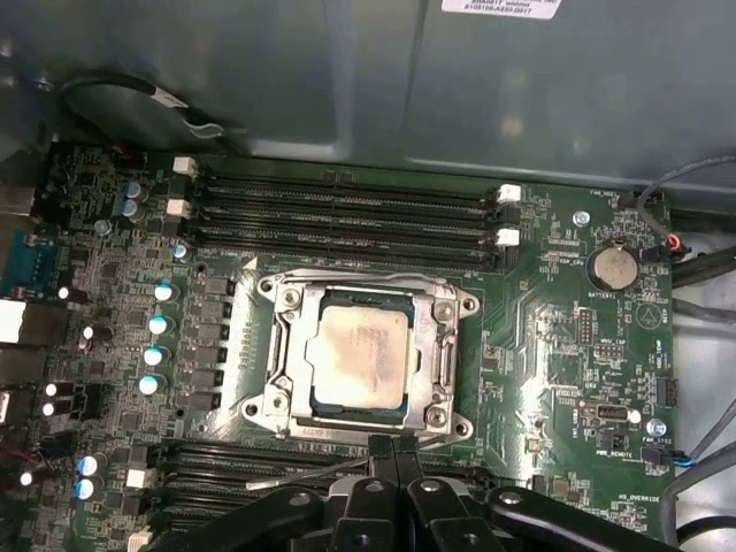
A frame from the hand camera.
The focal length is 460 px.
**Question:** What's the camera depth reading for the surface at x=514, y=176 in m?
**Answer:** Close to 0.219 meters.

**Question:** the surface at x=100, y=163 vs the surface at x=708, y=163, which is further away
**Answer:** The surface at x=100, y=163 sits farther back.

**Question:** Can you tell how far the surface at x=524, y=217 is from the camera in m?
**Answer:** Close to 0.219 meters.

